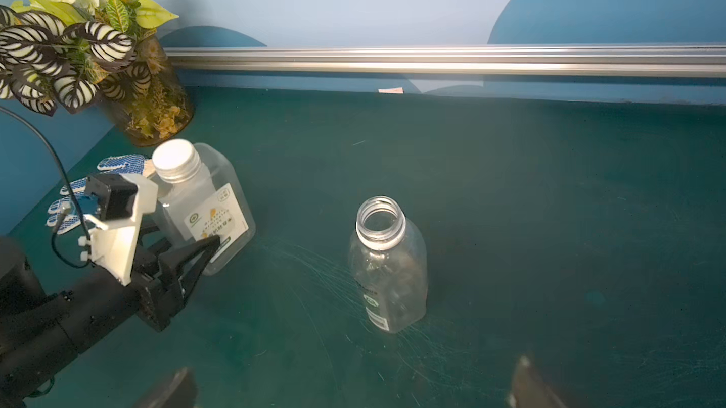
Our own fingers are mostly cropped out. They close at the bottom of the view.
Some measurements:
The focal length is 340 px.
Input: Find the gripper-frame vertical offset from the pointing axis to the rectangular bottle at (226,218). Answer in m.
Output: Down: 0.110 m
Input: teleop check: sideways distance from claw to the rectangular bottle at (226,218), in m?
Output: Left: 0.148 m
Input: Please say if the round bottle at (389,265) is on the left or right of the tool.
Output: Right
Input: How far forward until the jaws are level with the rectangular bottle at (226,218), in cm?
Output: Approx. 28.5 cm
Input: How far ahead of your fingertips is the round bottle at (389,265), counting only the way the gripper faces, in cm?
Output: Approx. 16.9 cm
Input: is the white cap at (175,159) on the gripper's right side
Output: No
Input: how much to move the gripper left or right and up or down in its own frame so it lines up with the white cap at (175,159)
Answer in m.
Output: Left: 0.176 m; down: 0.031 m
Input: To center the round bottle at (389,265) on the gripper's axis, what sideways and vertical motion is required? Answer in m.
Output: Right: 0.031 m; down: 0.086 m
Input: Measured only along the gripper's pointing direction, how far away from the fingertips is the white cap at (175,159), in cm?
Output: Approx. 25.5 cm
